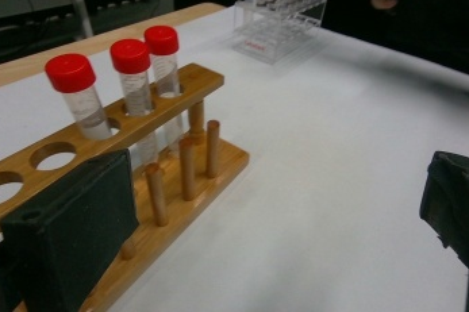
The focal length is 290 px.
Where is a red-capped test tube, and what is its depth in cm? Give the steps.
Position in the image: (69, 72)
Opposite edges: (62, 56), (103, 138)
Span in the image = √((103 − 62)² + (138 − 56)²) = 92 px
Actual span ≈ 4.9 cm
Distance from the camera = focal length × actual span ÷ span in the image = 290 × 4.9 ÷ 92 = 15.4 cm
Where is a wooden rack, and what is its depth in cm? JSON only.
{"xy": [16, 169], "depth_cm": 15.1}
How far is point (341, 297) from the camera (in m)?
0.203
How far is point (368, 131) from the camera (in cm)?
34.9
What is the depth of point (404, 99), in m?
0.413
